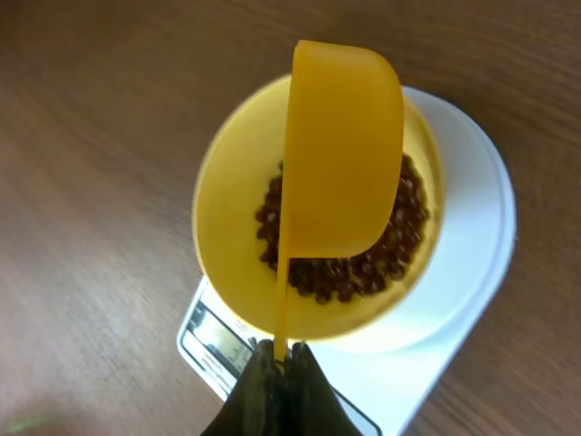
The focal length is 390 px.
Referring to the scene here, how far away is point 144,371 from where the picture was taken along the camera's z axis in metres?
0.310

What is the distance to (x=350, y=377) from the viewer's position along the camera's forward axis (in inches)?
8.18

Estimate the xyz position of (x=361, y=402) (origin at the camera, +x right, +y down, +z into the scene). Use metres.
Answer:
(0.037, 0.096, 0.203)

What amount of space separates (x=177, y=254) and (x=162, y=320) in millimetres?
53

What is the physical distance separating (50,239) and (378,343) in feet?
1.185

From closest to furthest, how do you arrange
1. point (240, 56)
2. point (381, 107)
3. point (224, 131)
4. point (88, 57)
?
1. point (381, 107)
2. point (224, 131)
3. point (240, 56)
4. point (88, 57)

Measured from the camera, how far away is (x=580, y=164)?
0.638 ft

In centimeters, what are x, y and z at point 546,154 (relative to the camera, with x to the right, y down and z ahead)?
(13.2, -3.3, 20.2)

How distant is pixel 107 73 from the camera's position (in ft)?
1.321

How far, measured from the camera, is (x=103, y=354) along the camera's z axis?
336mm

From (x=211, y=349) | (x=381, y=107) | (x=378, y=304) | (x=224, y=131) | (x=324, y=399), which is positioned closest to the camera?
(x=324, y=399)

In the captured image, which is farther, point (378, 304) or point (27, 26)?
point (27, 26)

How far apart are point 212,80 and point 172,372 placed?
235 mm

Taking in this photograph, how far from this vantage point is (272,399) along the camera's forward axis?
0.070 meters

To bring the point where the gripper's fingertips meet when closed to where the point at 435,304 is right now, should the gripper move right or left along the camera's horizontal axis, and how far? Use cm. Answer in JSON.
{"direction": "right", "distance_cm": 6.7}

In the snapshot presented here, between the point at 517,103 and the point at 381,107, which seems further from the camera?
the point at 517,103

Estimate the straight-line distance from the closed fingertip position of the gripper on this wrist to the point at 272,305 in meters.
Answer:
0.094

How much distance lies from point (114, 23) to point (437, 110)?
1.218 feet

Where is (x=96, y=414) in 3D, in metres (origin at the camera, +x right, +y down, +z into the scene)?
(-0.164, 0.166, 0.328)

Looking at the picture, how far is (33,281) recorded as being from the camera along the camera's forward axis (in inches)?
15.91

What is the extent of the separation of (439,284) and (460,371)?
5.9 centimetres

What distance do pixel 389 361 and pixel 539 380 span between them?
0.070 m

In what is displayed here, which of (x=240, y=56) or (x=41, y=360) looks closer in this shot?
(x=240, y=56)

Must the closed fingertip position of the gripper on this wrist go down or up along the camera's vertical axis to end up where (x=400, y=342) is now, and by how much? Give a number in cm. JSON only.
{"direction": "down", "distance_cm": 2.5}

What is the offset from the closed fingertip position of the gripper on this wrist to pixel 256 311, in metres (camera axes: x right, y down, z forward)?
(-0.015, 0.008, 0.085)

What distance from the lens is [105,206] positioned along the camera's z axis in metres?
0.367

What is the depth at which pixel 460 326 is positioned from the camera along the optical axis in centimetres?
18.7
